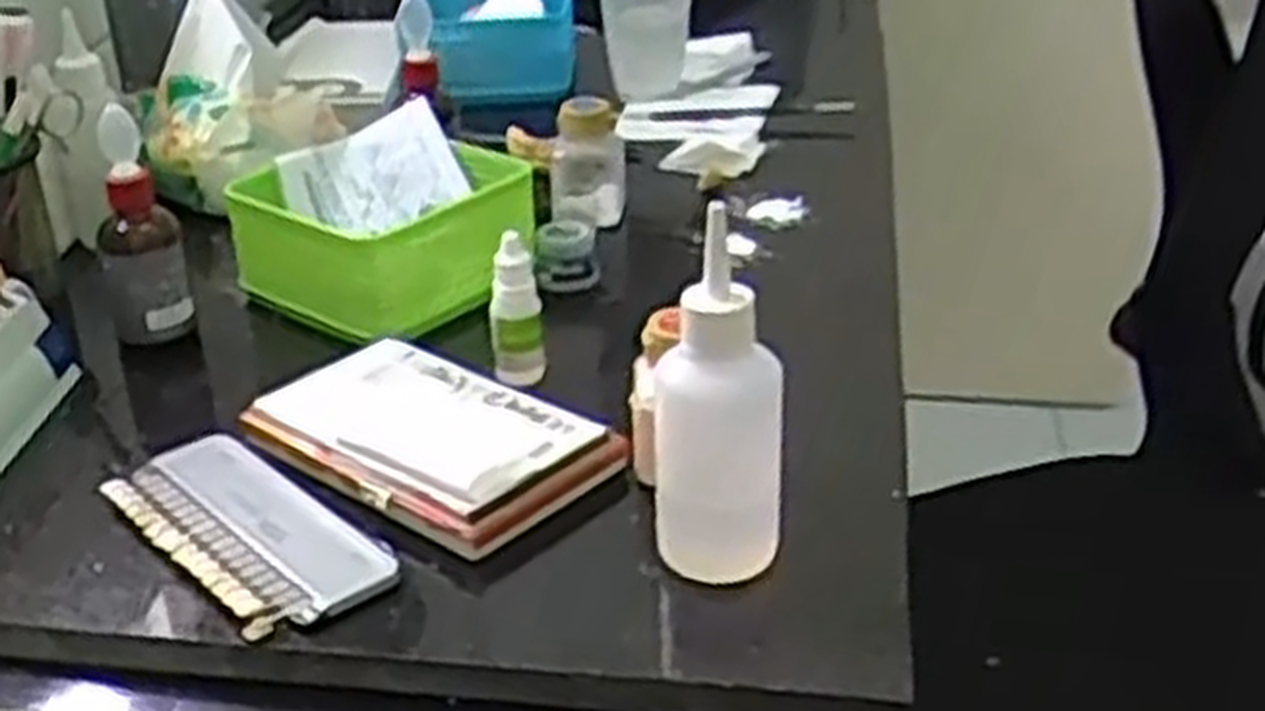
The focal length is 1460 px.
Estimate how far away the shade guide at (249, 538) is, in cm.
60.9
